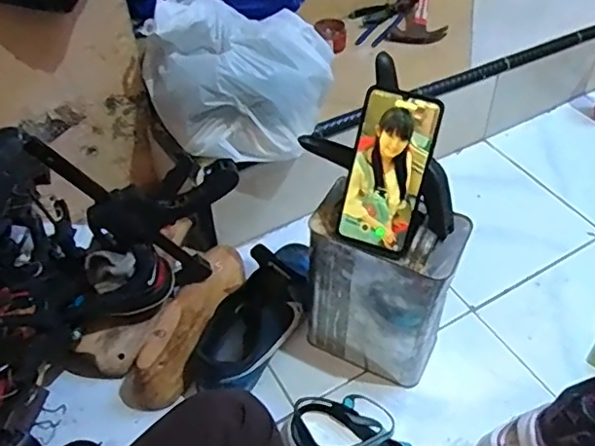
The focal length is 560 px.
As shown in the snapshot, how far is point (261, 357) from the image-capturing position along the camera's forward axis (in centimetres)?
71.5

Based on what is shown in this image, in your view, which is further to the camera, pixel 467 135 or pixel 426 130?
pixel 467 135

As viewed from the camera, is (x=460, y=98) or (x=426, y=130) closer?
(x=426, y=130)

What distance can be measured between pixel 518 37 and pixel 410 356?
26.99 inches

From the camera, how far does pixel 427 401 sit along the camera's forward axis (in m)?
0.725

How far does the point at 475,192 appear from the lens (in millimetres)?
984

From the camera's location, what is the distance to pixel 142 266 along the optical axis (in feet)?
2.274

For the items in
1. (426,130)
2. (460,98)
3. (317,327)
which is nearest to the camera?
(426,130)

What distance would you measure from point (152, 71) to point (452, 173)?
1.762ft

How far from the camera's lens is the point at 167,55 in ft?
2.579

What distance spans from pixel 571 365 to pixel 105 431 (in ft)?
2.035

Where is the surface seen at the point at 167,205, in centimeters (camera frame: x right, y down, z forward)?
(-14.9, -2.0, 65.7)

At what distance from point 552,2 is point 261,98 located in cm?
78.4

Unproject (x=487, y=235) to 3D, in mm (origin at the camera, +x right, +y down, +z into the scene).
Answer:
(312, 20, 914)

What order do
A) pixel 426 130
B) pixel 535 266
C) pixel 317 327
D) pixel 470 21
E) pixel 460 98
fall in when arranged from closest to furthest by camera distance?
pixel 426 130 < pixel 317 327 < pixel 535 266 < pixel 460 98 < pixel 470 21

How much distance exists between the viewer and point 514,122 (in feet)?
3.687

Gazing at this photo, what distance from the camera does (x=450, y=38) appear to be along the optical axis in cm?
105.1

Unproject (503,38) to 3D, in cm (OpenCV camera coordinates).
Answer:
(38.8, -34.7, 104.4)

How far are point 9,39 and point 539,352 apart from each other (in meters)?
0.797

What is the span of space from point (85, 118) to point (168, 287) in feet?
0.917

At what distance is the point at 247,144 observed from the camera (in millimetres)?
794

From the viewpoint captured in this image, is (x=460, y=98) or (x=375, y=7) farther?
(x=375, y=7)

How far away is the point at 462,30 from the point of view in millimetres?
1076
